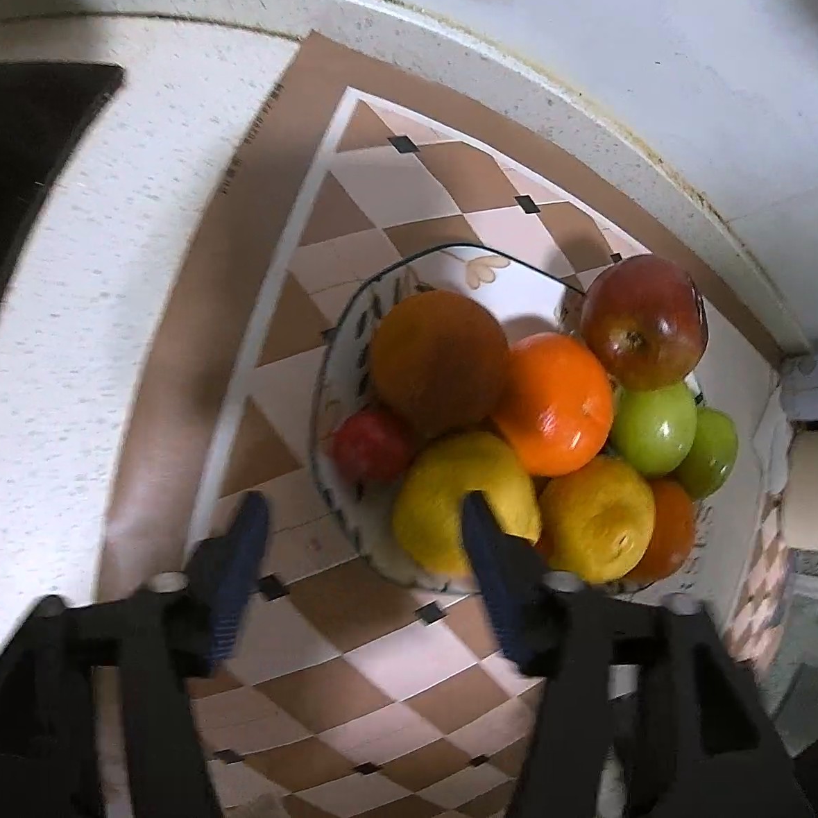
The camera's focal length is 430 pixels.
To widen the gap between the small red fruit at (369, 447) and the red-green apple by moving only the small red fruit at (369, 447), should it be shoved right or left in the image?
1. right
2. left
2
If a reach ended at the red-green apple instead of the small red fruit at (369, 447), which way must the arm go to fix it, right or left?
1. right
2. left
2
